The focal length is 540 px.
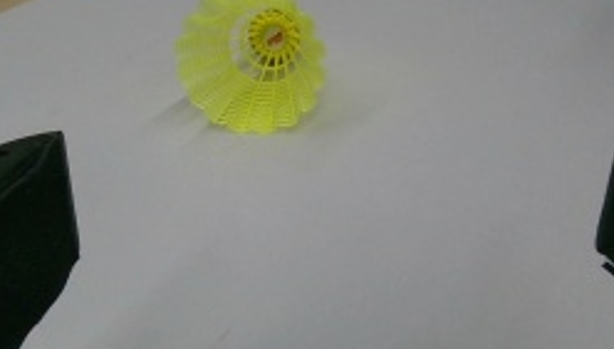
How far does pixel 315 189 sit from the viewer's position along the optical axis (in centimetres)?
21.0

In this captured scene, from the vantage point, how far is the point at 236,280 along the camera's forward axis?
0.589 feet

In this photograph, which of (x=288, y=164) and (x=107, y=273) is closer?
(x=107, y=273)

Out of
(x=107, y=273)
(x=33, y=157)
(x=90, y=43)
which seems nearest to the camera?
(x=33, y=157)

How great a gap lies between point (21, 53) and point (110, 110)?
3.75 inches

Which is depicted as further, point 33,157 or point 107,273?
point 107,273

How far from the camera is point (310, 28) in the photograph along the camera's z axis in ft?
0.730

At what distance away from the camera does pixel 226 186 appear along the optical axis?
0.701ft

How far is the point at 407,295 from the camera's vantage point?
17.2cm

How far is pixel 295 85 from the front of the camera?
0.239 m

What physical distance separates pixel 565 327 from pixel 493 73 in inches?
5.61

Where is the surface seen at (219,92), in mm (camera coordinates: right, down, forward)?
(-40, -37, 243)

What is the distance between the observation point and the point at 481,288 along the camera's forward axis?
173 millimetres

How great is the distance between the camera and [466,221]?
0.194 m

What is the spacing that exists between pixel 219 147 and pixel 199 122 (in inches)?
0.87

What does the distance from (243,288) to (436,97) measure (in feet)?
0.434

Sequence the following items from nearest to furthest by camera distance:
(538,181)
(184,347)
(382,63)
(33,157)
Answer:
(33,157)
(184,347)
(538,181)
(382,63)

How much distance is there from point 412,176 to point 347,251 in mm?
45

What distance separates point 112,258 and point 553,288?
14.7 cm

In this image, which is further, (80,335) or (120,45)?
(120,45)

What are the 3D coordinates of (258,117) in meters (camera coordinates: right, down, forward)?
(-0.022, -0.026, 0.242)

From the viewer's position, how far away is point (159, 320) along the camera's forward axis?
0.170 meters

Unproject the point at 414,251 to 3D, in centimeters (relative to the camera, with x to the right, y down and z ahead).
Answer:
(3.7, 2.6, 18.5)
